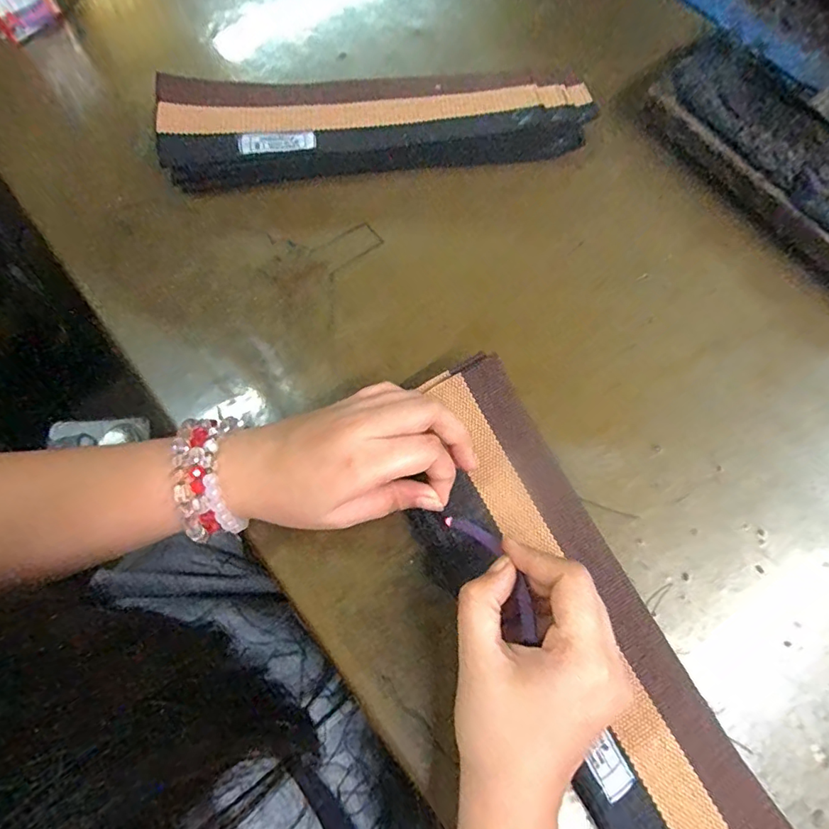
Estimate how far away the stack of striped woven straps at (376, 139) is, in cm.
39.0
